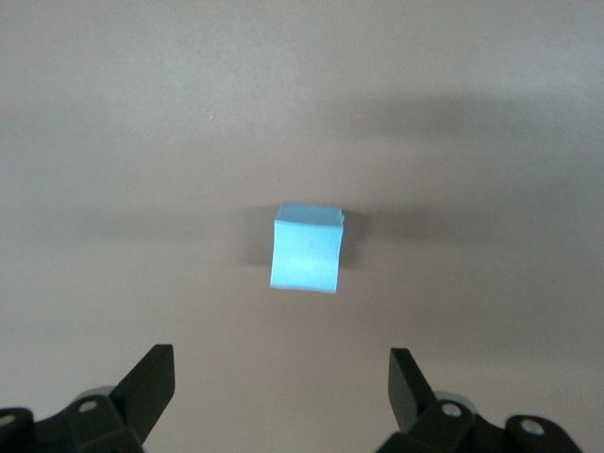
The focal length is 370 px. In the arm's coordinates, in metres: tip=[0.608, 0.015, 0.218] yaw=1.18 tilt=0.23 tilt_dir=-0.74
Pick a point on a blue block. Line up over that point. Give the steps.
Blue block: pixel (307, 251)
Going straight down, the gripper lands at: (306, 248)
Error right in the picture: about 0.000 m
Error up in the picture: about -0.002 m
Picture right, in the arm's axes = (cos(yaw), sin(yaw)) = (cos(1.18), sin(1.18)) = (0.381, 0.925)
Picture up, in the arm's axes = (-sin(yaw), cos(yaw)) = (-0.925, 0.381)
Move = error right * picture right + error up * picture up = 0.000 * (0.381, 0.925) + (-0.002) * (-0.925, 0.381) = (0.002, -0.001) m
Target = tip + move = (0.608, 0.015) + (0.002, -0.001) = (0.610, 0.014) m
Distance to move = sqrt(0.002^2 + (-0.001)^2) = 0.002 m
Lined up already (within 0.02 m)? 0.002 < 0.02, so yes
